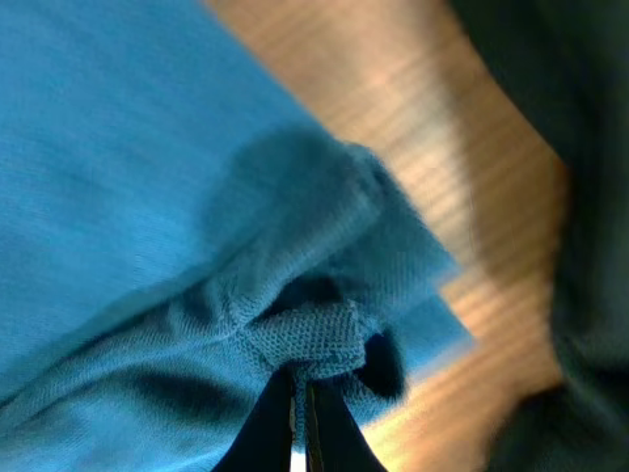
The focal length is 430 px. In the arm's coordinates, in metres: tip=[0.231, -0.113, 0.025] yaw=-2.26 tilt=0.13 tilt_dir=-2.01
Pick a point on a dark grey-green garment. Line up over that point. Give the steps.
Dark grey-green garment: pixel (606, 66)
Where the gripper would land: (292, 367)
Error right in the image ≈ 0.061 m
Error up in the image ≈ 0.068 m
Image right, in the arm's axes = (cos(yaw), sin(yaw)) = (cos(-2.26), sin(-2.26)) = (-0.636, -0.772)
Image up, in the arm's axes = (-sin(yaw), cos(yaw)) = (0.772, -0.636)
Move = error right × image right + error up × image up = 0.061 × (-0.636, -0.772) + 0.068 × (0.772, -0.636) = (0.014, -0.090) m
Target = tip + move = (0.231, -0.113) + (0.014, -0.090) = (0.245, -0.203) m
Length of the move = √(0.014² + (-0.090)²) = 0.091 m
Lined up to begin with (within 0.02 m)? 0.091 ≥ 0.02, so no
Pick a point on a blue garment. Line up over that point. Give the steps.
Blue garment: pixel (125, 196)
Where the gripper would land: (292, 367)
Error right in the image ≈ -0.040 m
Error up in the image ≈ 0.036 m
Image right, in the arm's axes = (cos(yaw), sin(yaw)) = (cos(-2.26), sin(-2.26)) = (-0.636, -0.772)
Image up, in the arm's axes = (-sin(yaw), cos(yaw)) = (0.772, -0.636)
Move = error right × image right + error up × image up = -0.040 × (-0.636, -0.772) + 0.036 × (0.772, -0.636) = (0.053, 0.008) m
Target = tip + move = (0.231, -0.113) + (0.053, 0.008) = (0.284, -0.105) m
Length of the move = √(0.053² + 0.008²) = 0.054 m
Lined up to begin with (within 0.02 m)? 0.054 ≥ 0.02, so no
